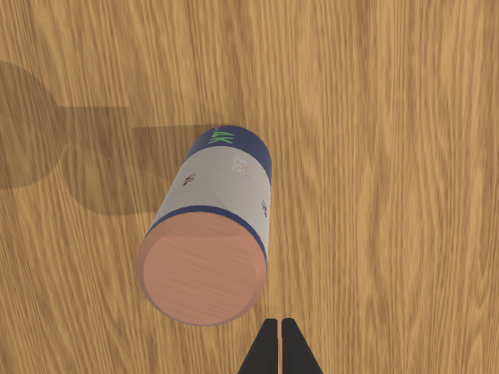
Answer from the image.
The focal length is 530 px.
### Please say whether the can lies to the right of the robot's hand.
no

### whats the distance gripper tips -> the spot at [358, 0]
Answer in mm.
226

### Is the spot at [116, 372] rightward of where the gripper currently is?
no

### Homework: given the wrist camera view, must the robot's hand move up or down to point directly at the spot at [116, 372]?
down

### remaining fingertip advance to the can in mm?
78

